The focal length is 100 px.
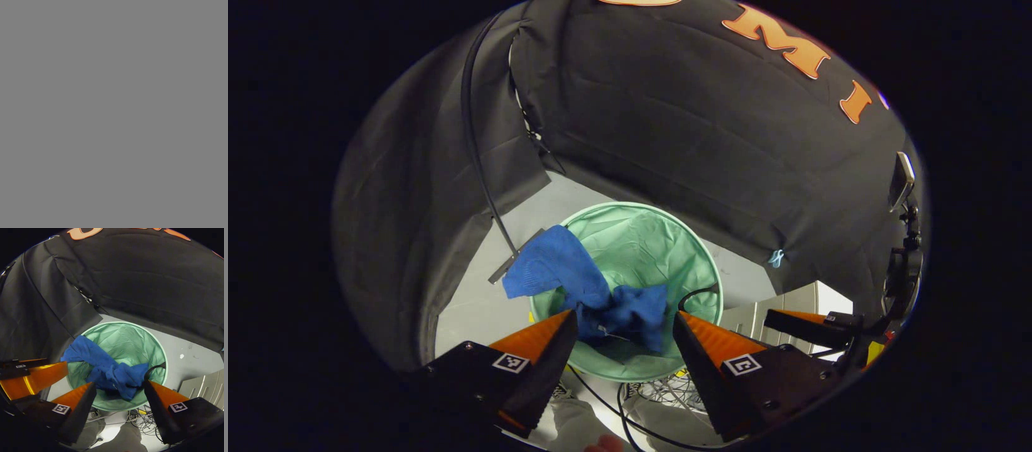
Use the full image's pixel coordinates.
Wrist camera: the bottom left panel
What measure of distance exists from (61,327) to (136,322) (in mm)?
788

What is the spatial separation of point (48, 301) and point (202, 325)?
139.5cm

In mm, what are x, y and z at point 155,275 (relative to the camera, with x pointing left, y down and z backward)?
(-251, -448, -441)

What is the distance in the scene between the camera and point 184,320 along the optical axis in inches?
27.54

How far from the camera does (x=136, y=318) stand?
0.972 metres

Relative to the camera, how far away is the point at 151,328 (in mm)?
1002

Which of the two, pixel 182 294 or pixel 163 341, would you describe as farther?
pixel 163 341

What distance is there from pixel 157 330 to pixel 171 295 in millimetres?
514

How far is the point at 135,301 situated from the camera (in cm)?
77.1

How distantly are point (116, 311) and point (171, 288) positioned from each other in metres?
0.623

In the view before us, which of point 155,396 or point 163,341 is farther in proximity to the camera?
point 163,341

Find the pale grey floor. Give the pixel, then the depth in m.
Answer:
[195, 358], 0.744 m

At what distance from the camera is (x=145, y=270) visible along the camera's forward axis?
434 mm

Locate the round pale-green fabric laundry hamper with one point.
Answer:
(132, 340)

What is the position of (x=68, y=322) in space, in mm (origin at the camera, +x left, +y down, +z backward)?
(451, -200, -952)

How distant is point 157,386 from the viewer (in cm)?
12.6

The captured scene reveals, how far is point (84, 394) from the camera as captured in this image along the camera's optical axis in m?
0.115

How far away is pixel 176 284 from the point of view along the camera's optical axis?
43.4 centimetres
